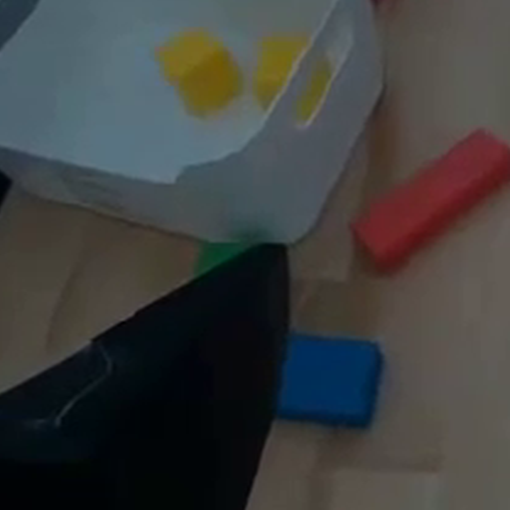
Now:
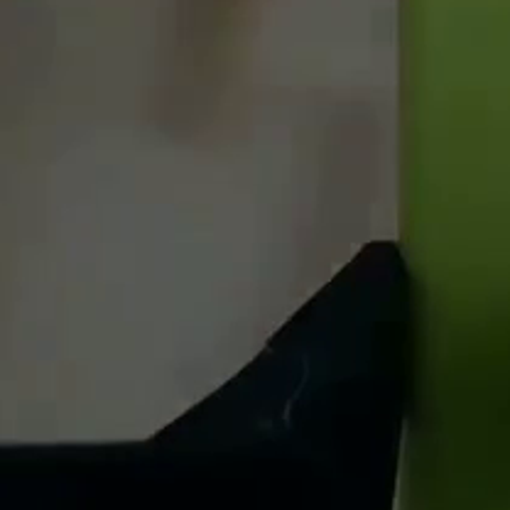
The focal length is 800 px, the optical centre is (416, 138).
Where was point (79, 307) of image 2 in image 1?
out of view
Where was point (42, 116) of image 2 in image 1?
out of view
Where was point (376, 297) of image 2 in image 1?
on the gripper
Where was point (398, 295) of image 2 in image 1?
on the gripper
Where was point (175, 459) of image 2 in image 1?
on the gripper
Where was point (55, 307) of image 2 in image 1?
out of view
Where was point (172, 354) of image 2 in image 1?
out of view
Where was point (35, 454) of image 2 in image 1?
on the gripper
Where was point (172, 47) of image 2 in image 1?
out of view
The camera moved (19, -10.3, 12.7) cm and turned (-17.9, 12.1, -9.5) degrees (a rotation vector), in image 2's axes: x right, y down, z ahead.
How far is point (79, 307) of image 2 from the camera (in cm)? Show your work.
Match in image 1: out of view, so can't triangulate
Depth ≈ 22.0 cm
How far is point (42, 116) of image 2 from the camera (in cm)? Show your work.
Match in image 1: out of view, so can't triangulate
Depth ≈ 23.9 cm
